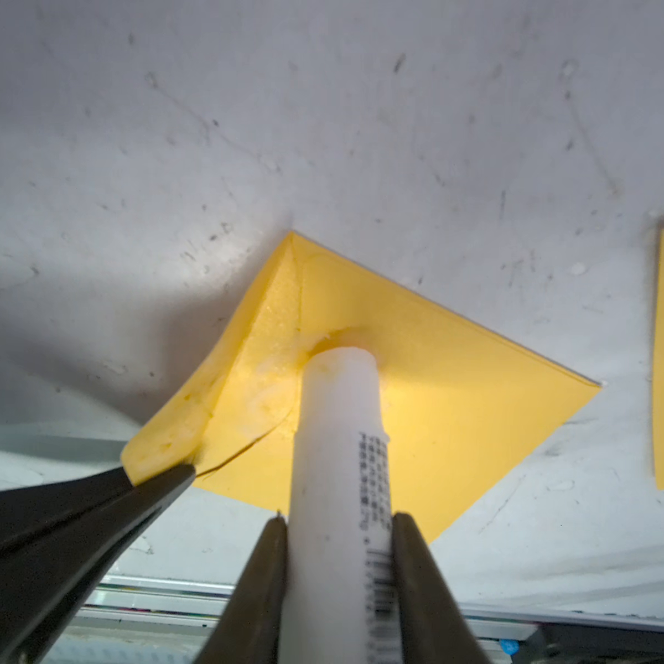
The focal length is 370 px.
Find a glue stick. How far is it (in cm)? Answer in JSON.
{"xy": [340, 605], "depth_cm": 6.9}
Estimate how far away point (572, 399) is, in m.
0.125
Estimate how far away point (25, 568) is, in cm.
9.2
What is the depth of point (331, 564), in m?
0.074
